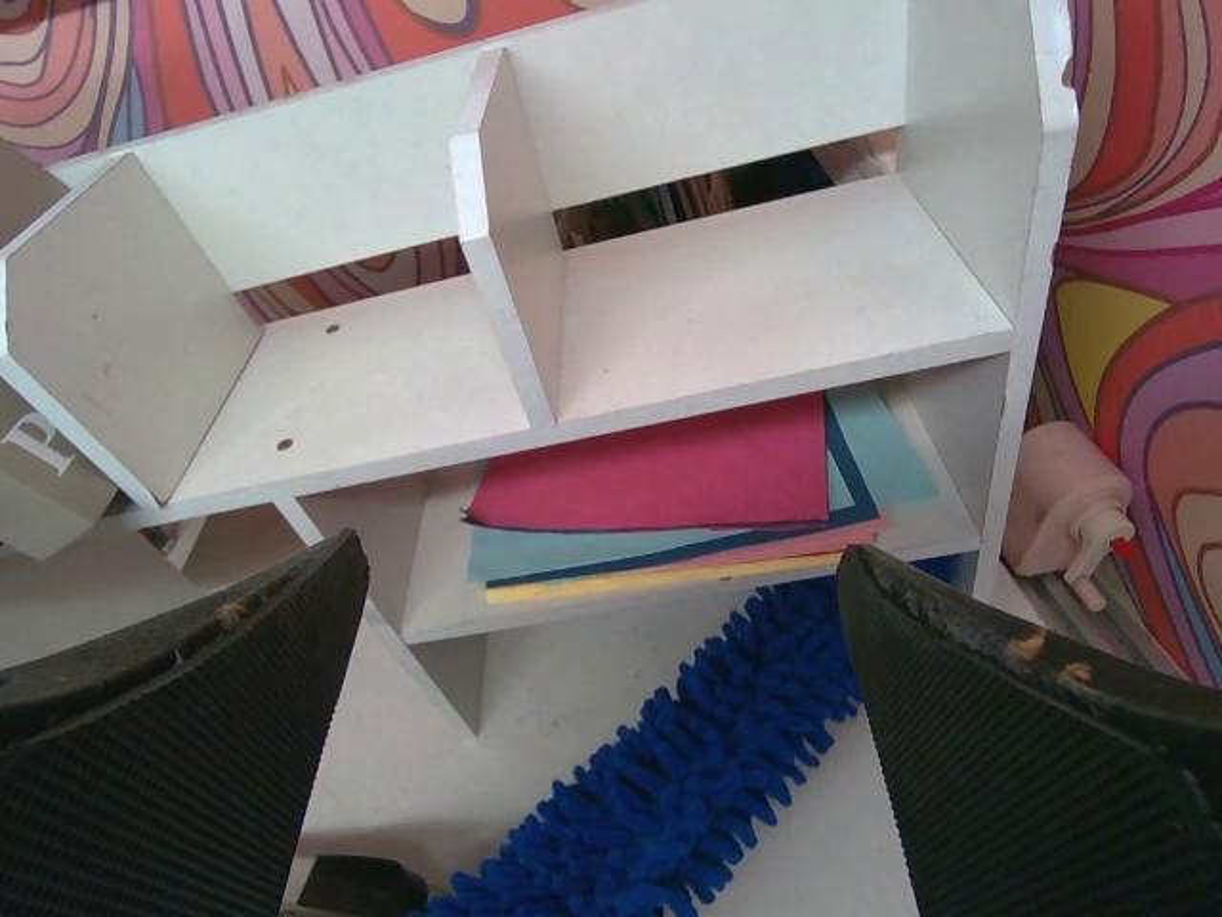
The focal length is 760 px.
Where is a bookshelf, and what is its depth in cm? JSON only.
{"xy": [354, 415], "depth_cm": 35.7}
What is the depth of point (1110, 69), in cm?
37.2
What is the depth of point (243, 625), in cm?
10.1
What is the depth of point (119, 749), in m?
0.076
